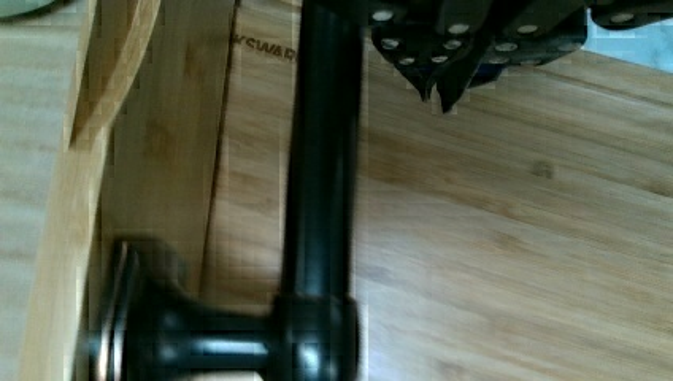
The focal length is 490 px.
### Which is farther out, the surface at x=18, y=118 or the handle bar at pixel x=321, y=159?
The surface at x=18, y=118.

### Say how far the handle bar at pixel x=321, y=159 is from the surface at x=34, y=229. Use meters.
0.130 m.

### Need depth of the surface at x=34, y=229 from the camera. Use meters.
0.199 m.

### What's the range from the camera to the surface at x=427, y=286? Use meters.
0.211 m.

### Say how much deeper the surface at x=305, y=162 sits than the surface at x=134, y=311. Use meters.
0.029 m.

